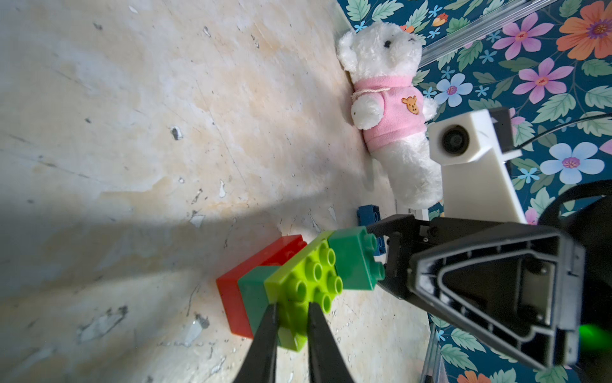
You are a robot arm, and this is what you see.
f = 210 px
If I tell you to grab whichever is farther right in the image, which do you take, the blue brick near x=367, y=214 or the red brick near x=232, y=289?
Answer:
the blue brick
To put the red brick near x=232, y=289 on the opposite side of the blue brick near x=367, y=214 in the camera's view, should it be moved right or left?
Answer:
right
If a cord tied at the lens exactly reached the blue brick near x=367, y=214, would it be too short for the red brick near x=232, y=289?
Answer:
no
